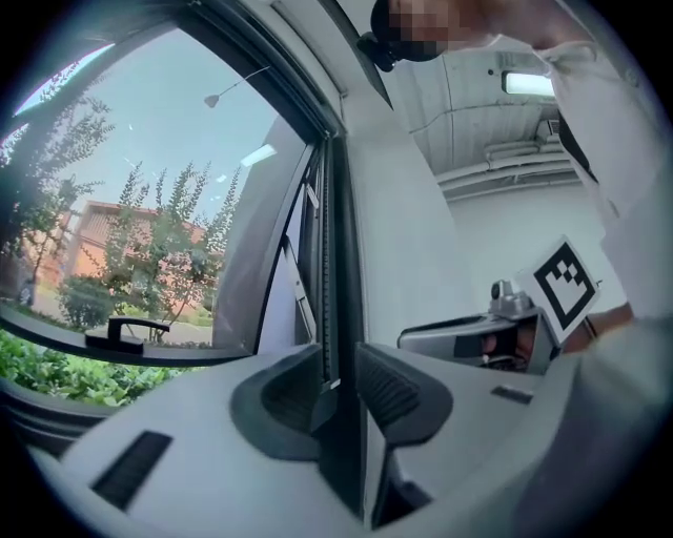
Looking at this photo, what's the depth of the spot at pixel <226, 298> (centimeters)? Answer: 31.8
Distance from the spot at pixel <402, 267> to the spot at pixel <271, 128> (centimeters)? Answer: 56.0
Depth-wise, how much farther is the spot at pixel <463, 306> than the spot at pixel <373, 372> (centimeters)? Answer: 15.9
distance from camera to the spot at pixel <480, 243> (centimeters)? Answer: 142.4
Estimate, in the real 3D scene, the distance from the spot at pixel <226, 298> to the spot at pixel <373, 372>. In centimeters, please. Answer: 36.2
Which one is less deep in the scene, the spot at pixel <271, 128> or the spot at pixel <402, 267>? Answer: spot at pixel <402, 267>
